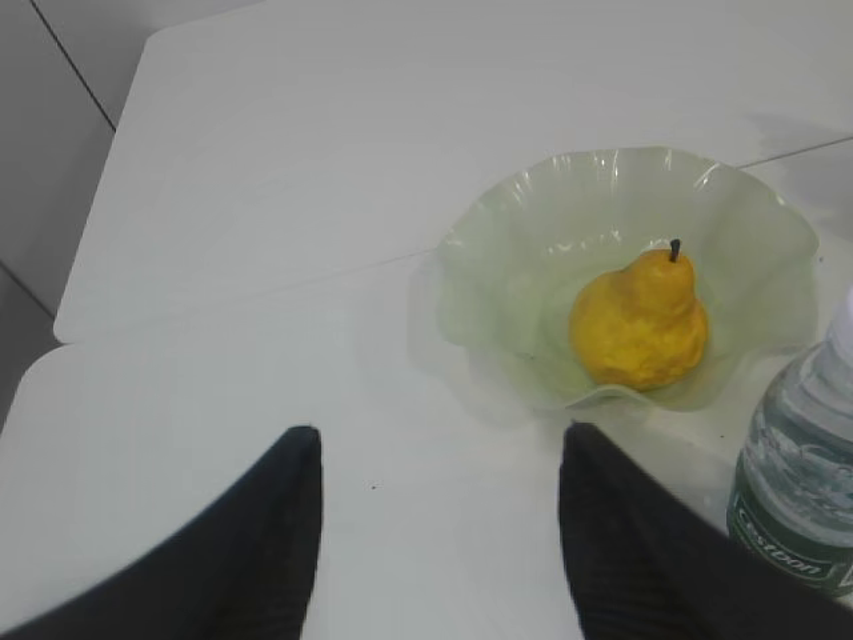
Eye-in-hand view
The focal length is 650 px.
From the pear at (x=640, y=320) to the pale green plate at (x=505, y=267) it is 12.7 centimeters.
